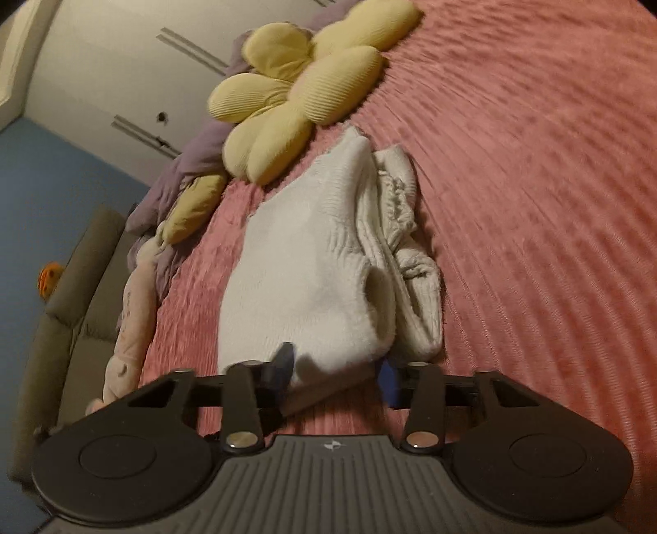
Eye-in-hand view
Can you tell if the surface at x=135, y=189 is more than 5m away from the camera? No.
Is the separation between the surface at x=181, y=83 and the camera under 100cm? No.
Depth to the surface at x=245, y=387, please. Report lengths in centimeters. 7.9cm.
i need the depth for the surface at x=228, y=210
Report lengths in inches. 26.8in.
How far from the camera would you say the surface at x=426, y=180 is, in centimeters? 21.7cm.
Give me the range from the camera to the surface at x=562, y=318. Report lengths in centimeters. 10.9cm.
